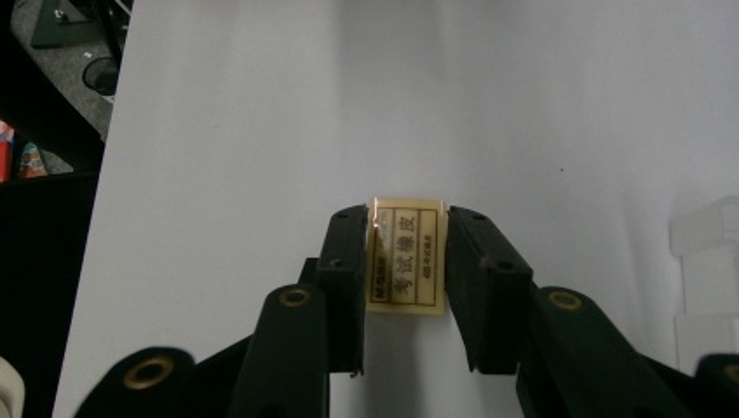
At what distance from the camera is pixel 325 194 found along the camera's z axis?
0.128m

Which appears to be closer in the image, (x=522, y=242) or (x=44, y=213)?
(x=522, y=242)

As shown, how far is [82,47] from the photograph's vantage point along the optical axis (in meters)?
1.010

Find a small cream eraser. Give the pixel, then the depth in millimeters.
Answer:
(403, 255), 94 millimeters

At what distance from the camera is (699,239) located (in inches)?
4.12

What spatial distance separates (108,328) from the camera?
0.394ft

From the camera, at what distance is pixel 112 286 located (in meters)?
0.124

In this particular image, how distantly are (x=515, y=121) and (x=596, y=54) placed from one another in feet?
0.136

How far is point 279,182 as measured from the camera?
13.1cm

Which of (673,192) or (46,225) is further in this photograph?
(46,225)

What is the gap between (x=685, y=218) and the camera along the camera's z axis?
4.40 inches

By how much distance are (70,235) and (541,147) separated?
336 mm

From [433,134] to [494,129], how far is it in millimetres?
21

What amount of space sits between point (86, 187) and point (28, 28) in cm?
107.6

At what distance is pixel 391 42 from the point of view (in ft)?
0.475

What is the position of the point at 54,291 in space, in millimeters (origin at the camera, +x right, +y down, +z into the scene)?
(-215, 57, 257)

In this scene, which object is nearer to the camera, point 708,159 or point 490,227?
point 490,227

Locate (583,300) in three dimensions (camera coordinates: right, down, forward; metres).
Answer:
(0.039, 0.017, 0.068)
